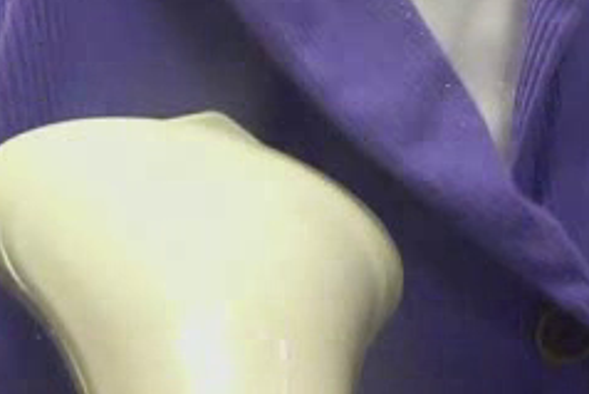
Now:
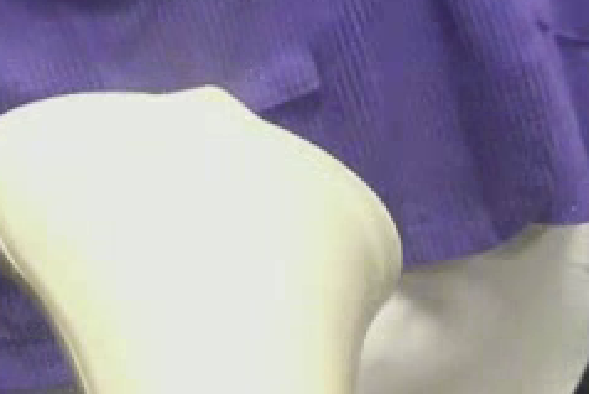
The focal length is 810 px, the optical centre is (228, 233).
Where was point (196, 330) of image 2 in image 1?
moved
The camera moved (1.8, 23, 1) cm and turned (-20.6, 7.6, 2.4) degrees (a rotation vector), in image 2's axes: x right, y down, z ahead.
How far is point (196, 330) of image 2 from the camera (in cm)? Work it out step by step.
Same point in image 1: it moved, so can't triangulate
Depth ≈ 12.4 cm
